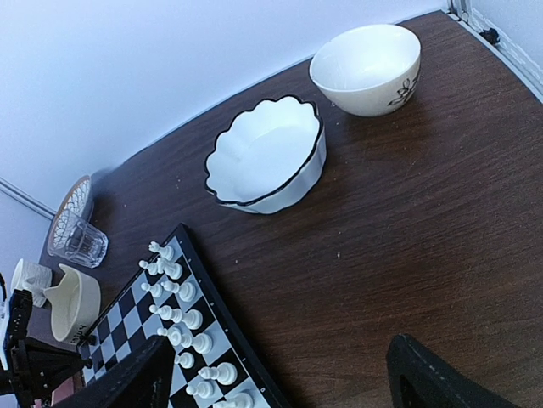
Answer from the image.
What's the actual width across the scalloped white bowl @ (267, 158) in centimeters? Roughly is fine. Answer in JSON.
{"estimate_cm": 13}

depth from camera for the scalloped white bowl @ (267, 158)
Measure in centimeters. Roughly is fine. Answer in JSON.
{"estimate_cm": 33}

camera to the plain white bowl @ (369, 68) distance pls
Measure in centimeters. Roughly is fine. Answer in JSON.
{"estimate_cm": 29}

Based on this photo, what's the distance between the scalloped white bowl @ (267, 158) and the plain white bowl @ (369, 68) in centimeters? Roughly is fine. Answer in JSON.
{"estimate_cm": 16}

